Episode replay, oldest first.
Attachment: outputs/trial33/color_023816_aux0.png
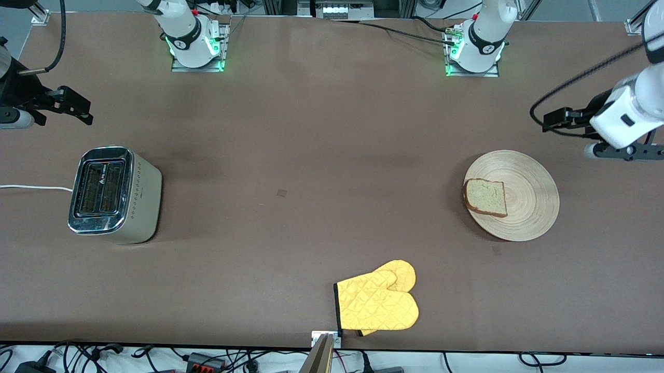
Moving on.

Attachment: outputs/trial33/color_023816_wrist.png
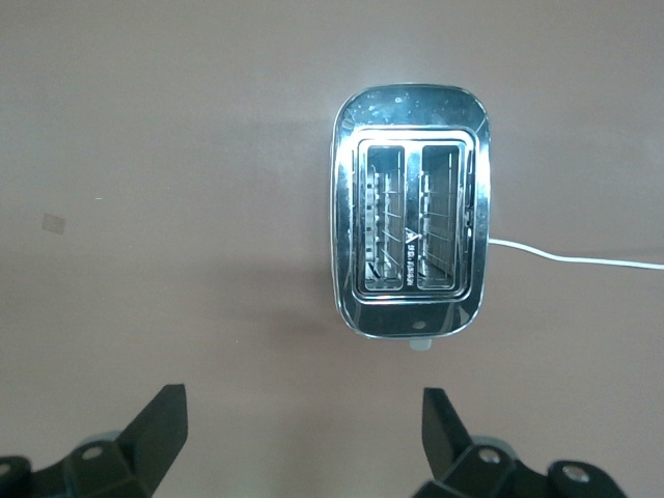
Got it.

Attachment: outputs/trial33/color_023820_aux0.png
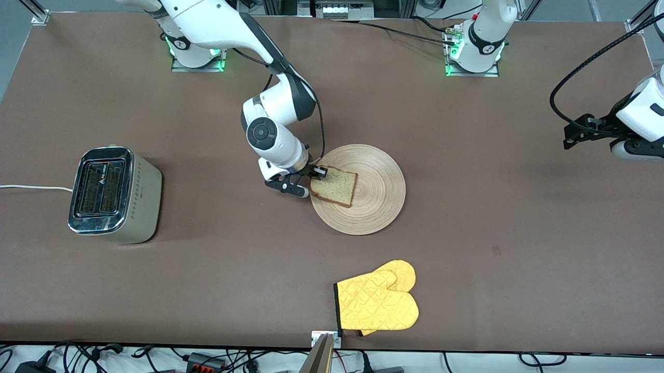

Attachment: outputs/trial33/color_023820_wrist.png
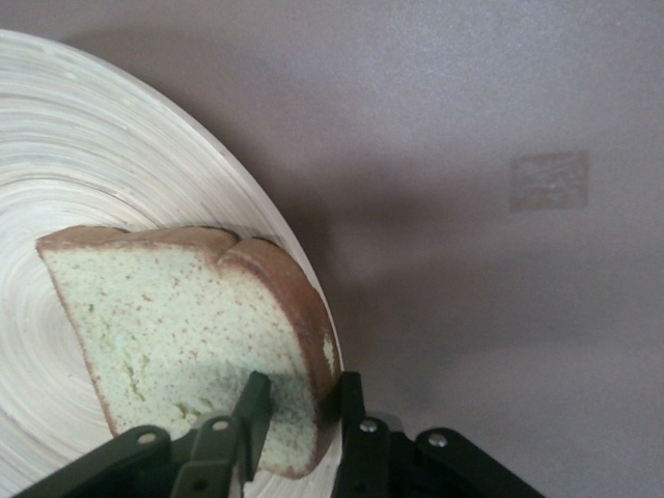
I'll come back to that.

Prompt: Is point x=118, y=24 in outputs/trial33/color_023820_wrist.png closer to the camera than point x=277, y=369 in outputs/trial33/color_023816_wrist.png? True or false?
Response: true

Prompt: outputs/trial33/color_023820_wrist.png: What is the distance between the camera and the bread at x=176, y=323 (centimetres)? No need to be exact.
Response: ~17 centimeters

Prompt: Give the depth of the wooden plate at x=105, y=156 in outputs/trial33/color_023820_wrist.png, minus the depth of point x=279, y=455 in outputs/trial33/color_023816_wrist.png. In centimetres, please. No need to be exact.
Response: -45 centimeters

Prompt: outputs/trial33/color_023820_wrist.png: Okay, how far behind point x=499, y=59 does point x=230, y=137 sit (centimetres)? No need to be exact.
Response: ~3 centimeters

